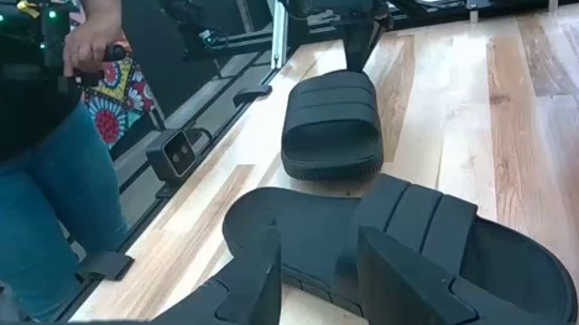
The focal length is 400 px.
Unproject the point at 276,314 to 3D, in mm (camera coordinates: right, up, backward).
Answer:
(-3, -34, -88)

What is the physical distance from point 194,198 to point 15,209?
37.9cm

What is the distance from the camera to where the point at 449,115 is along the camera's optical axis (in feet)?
1.431

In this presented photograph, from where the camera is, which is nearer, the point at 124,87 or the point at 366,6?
the point at 366,6

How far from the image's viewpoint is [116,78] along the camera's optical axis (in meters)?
2.304

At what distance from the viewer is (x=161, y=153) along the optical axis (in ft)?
1.434

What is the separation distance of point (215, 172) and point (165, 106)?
7.684 feet

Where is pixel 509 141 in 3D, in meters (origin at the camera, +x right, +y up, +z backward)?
(0.201, 0.019, -0.371)

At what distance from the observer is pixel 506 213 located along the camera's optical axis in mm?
301

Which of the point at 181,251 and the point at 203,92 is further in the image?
the point at 203,92

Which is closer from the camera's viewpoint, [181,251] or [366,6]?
[181,251]

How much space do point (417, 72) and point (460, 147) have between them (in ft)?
0.646

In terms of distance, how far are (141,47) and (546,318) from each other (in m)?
2.591

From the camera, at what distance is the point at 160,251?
14.54 inches

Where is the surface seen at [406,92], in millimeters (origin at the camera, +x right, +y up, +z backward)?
(146, 88, -508)

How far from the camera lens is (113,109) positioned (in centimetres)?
229.7

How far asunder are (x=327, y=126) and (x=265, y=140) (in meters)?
0.150

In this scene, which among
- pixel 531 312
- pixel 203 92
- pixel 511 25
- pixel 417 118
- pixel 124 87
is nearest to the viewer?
pixel 531 312

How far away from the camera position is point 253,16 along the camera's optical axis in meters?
3.440

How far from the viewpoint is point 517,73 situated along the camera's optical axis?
472 millimetres

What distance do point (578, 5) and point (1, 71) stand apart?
82.7 centimetres

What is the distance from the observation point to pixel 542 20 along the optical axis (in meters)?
0.580

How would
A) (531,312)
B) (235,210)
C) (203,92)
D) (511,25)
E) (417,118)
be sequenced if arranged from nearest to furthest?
(531,312) → (235,210) → (417,118) → (511,25) → (203,92)
